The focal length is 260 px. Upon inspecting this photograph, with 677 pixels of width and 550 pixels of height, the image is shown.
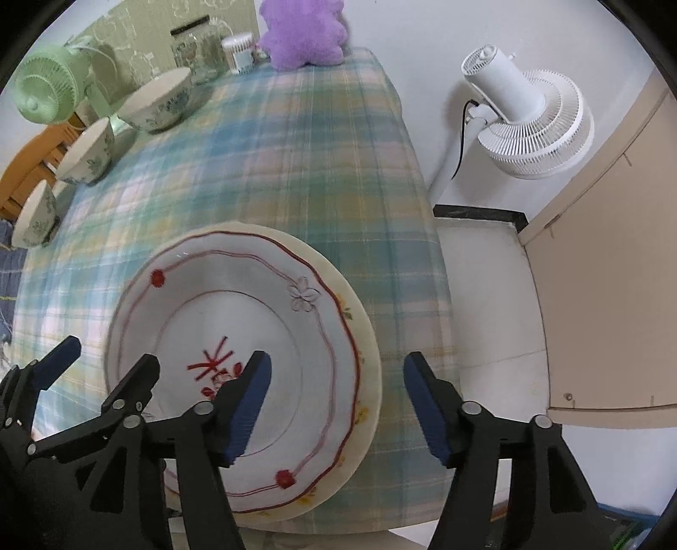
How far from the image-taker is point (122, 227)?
223mm

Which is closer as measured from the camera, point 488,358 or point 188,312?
point 188,312

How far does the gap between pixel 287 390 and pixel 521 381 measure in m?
1.09

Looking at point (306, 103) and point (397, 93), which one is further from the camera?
point (397, 93)

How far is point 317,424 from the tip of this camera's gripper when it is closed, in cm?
4.0

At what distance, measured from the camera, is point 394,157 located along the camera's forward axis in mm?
240

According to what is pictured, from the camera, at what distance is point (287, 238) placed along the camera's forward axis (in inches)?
6.25

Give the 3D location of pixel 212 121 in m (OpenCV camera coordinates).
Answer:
(-0.170, -0.230, 0.272)

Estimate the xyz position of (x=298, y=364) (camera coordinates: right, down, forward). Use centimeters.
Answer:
(-2.3, 4.5, 15.2)

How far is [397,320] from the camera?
0.19m

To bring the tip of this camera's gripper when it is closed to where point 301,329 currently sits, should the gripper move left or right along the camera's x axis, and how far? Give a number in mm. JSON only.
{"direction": "left", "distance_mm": 21}

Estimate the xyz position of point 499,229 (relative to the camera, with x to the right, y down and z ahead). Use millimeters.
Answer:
(764, -281, 1034)

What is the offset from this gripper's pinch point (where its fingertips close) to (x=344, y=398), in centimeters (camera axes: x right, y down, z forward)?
(0.3, 2.1, 0.0)

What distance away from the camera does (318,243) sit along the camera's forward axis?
8.27 inches

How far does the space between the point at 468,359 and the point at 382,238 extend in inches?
34.20

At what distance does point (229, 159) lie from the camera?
0.24 m

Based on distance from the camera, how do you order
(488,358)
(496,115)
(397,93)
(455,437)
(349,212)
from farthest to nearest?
(488,358)
(397,93)
(496,115)
(349,212)
(455,437)

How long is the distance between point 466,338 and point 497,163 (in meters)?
0.68

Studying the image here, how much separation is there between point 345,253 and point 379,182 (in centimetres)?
8.2

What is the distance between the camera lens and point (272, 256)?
15.0cm

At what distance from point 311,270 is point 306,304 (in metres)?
0.02

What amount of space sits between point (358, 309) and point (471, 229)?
1.11 metres

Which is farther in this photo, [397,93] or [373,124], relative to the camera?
[397,93]

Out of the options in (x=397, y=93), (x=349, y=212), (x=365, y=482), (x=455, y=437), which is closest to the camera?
(x=455, y=437)

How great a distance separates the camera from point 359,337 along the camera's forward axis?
0.14 metres

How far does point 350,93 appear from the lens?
0.28 meters

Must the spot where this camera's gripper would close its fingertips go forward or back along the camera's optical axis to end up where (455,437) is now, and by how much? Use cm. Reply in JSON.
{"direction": "back", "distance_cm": 6.3}
